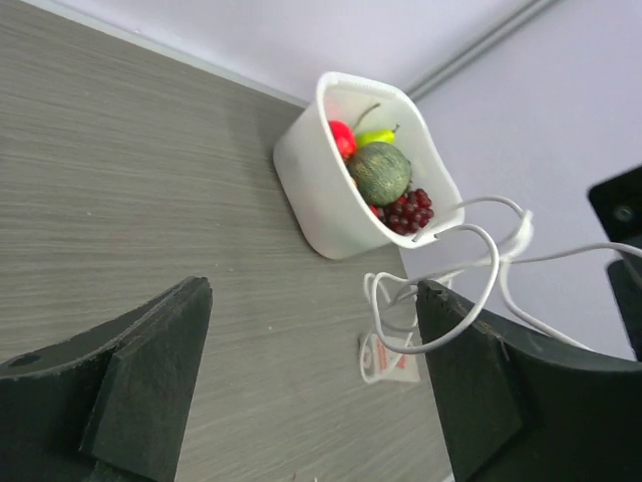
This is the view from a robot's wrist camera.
camera range to the spot at pixel column 214, row 56	25.1 in.
the spot at pixel column 618, row 339 farther than the spot at pixel column 30, row 289 by	10.3 in.
distance from camera to the spot at pixel column 539, row 58	27.5 in.
range the spot at pixel column 30, row 289 to the spot at pixel column 300, row 17	20.8 in.
d(the spot at pixel column 618, row 339, the spot at pixel column 539, row 58)	19.5 in.
distance camera to the spot at pixel column 23, row 198	14.7 in.
viewer distance to the spot at pixel column 300, row 17	24.2 in.
